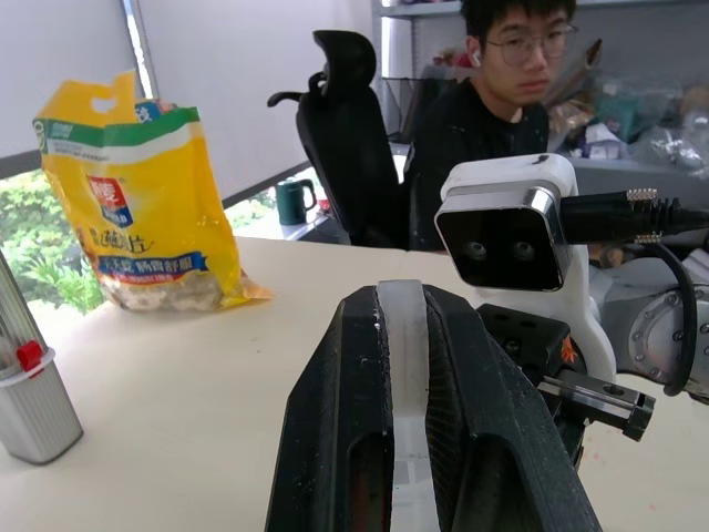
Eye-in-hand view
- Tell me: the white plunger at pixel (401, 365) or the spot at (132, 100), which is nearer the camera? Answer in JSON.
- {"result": "white plunger at pixel (401, 365)"}
